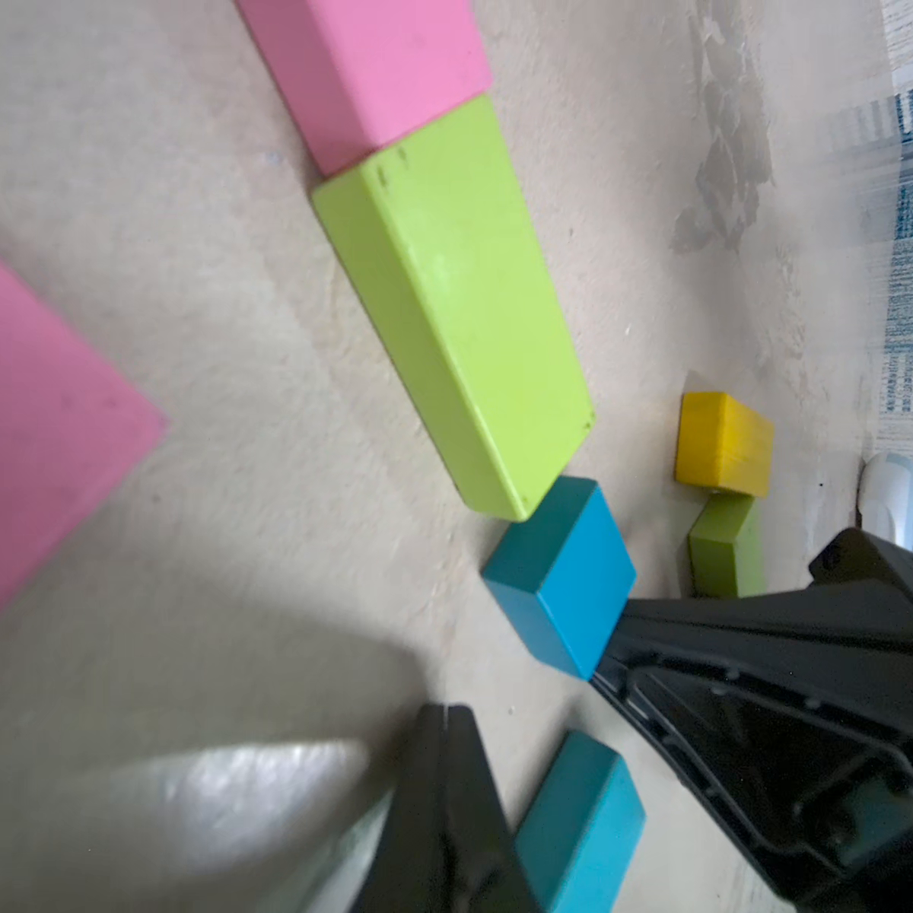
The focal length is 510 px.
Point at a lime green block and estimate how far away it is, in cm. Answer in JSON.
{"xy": [426, 220], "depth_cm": 7.0}
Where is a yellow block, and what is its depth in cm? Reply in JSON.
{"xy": [726, 435], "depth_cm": 16.0}
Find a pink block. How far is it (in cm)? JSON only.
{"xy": [376, 68], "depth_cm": 6.3}
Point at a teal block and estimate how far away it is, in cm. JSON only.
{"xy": [583, 822], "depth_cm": 10.8}
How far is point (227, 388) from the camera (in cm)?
6.4
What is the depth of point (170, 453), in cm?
6.0
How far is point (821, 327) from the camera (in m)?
0.31
